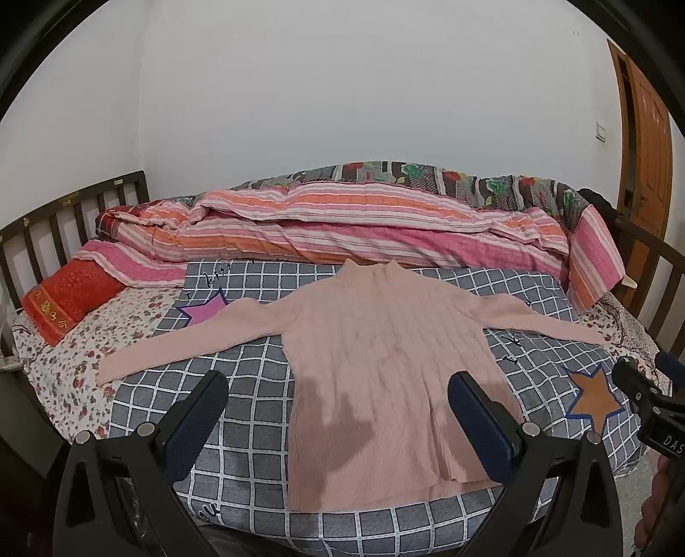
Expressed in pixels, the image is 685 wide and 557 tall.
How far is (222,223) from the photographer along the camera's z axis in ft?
2.136

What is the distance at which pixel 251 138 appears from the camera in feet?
2.592

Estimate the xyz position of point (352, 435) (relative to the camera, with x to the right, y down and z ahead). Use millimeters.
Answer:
(16, 164, 285)

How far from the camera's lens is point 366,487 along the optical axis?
0.243 m

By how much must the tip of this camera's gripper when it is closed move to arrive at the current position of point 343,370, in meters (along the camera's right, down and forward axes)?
(0.008, 0.069, 0.241)

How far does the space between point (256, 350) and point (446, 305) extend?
1.281 ft

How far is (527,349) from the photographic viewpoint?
39.4 centimetres

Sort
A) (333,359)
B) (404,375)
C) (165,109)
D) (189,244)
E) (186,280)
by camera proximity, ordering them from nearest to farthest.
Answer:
(404,375) → (333,359) → (186,280) → (189,244) → (165,109)

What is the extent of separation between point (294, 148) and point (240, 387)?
77.4cm

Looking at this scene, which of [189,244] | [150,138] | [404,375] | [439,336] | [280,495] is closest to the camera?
[280,495]

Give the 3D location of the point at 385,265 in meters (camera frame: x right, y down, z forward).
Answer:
(0.113, -0.080, 0.624)

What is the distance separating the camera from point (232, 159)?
33.01 inches

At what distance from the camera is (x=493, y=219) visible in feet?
2.022

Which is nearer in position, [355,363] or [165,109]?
[355,363]

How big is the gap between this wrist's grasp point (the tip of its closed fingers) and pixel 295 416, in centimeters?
20.9

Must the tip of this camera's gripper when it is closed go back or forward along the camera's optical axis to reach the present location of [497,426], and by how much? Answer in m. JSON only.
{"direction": "back", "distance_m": 0.062}

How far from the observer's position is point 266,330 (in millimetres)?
452

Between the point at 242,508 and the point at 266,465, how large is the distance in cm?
6.8

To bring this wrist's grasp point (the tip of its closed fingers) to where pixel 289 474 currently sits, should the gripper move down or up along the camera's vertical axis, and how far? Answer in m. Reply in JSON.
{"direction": "down", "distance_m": 0.170}

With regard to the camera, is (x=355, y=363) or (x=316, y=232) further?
(x=316, y=232)

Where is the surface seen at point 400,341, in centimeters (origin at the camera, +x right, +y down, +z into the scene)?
(10.7, 7.3, 43.8)

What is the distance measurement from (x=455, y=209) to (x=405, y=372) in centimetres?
49.5

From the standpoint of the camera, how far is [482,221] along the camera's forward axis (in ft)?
2.006

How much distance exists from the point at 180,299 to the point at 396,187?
62.2 centimetres

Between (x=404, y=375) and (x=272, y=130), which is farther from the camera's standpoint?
(x=272, y=130)

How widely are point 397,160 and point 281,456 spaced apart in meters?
0.818

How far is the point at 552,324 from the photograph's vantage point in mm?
458
